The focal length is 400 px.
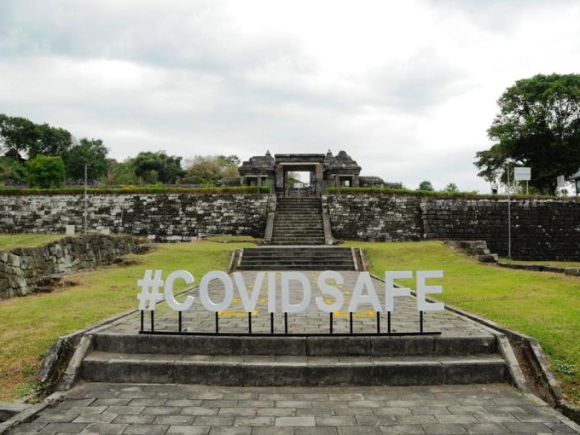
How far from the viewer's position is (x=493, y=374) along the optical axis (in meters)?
4.11

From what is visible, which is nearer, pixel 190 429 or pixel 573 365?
pixel 190 429

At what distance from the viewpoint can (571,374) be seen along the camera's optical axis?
3.83m

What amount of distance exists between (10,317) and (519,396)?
6.17m

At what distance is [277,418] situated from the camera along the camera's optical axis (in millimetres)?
3319

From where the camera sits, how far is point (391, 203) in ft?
63.0

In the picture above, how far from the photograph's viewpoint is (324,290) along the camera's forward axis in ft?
14.7

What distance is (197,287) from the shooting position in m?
8.44

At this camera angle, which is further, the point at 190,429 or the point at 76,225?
the point at 76,225

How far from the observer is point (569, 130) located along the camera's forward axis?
26.0 m

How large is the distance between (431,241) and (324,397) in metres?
13.4

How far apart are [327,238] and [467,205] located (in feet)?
24.5

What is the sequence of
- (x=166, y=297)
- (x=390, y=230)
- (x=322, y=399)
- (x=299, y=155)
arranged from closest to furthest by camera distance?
(x=322, y=399) → (x=166, y=297) → (x=390, y=230) → (x=299, y=155)

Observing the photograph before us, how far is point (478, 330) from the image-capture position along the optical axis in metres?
4.83

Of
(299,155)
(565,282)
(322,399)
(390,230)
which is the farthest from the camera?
(299,155)

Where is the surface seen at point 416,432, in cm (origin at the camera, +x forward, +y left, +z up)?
(309, -98, -167)

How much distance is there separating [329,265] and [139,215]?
1084 centimetres

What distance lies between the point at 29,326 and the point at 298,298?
4294mm

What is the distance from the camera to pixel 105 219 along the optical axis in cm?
1928

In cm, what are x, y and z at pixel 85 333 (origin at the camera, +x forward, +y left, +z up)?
(457, 237, -134)

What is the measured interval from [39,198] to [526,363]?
2209cm

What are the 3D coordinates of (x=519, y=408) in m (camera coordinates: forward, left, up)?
(3.52, -2.01, -1.67)

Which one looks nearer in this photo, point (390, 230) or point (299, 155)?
point (390, 230)
